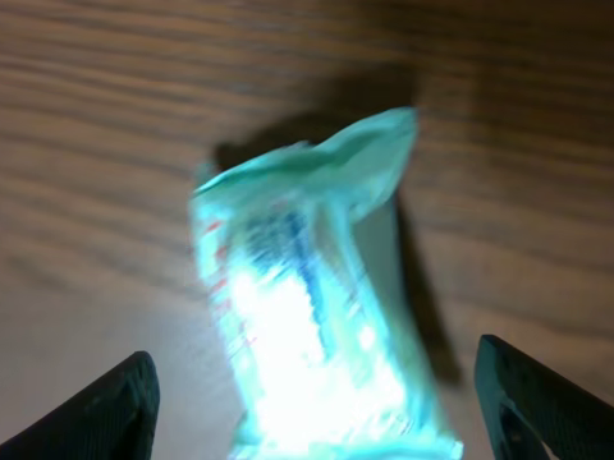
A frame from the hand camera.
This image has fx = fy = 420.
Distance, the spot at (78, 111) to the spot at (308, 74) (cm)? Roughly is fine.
Approximately 9 cm.

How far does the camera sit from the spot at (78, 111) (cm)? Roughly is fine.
Approximately 15 cm.

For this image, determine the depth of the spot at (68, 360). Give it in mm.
Approximately 191 mm.

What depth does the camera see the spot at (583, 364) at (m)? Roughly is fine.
Approximately 0.16 m.

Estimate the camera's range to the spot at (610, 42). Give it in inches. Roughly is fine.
Approximately 5 in.

